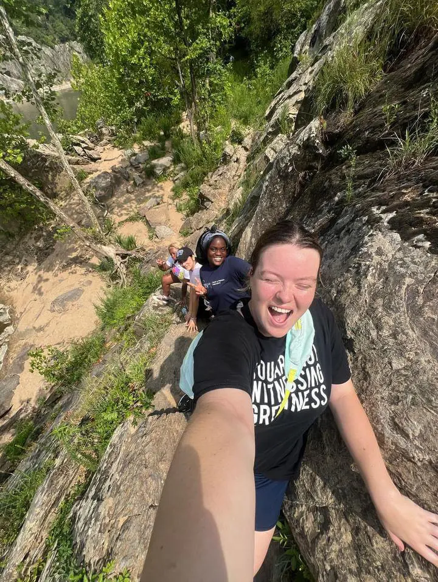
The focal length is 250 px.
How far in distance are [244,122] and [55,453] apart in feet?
32.9

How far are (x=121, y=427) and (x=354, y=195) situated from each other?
3.50m

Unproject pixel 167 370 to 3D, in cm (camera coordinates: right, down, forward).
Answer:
(-69, 107, 331)

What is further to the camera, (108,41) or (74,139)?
(74,139)

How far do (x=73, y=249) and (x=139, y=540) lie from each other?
9273 millimetres

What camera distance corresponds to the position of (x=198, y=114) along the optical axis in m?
8.89

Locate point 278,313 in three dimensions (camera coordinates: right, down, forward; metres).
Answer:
(0.32, 0.12, 1.33)

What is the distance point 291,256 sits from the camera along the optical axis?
4.28 ft

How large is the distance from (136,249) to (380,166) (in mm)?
7219

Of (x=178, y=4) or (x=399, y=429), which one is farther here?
(x=178, y=4)

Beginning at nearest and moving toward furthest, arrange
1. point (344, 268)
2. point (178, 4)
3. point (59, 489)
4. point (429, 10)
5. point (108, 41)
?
point (344, 268) → point (429, 10) → point (59, 489) → point (178, 4) → point (108, 41)

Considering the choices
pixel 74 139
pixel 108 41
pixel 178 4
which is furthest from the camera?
pixel 74 139

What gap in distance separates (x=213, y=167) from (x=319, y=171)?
20.7 feet

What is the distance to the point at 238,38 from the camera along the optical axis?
1591 centimetres

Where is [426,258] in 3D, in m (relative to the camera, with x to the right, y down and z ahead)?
(1.23, -0.19, 1.46)

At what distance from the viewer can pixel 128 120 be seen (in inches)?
431

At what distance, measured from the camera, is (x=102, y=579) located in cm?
200

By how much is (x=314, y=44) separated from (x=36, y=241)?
10.7m

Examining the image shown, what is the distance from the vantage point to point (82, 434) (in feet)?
10.5

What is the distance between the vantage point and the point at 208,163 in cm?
830

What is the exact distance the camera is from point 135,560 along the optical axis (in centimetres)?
210

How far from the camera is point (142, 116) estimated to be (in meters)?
11.2
